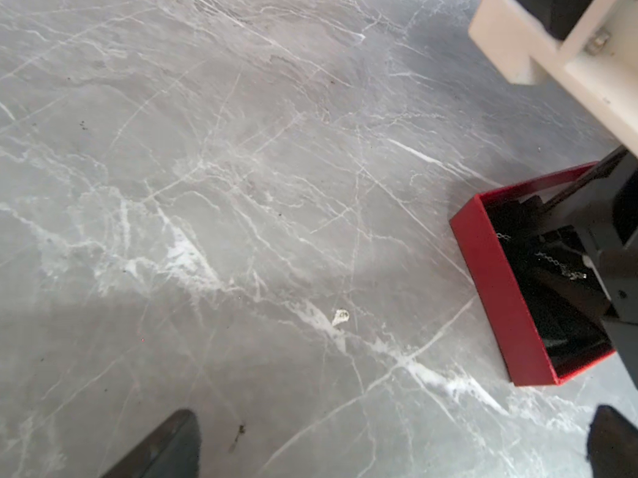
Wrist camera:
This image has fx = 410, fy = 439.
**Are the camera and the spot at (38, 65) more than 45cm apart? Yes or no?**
no

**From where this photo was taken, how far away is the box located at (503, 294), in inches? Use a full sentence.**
The box located at (503, 294) lies at roughly 7.0in from the camera.

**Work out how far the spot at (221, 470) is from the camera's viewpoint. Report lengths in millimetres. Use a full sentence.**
The camera sees the spot at (221, 470) at a depth of 166mm.

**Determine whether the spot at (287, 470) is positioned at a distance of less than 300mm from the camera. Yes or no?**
yes

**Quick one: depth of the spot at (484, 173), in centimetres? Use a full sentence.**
Measured from the camera, the spot at (484, 173) is 21.8cm away.

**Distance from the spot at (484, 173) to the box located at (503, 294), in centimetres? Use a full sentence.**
The box located at (503, 294) and the spot at (484, 173) are 7.2cm apart.

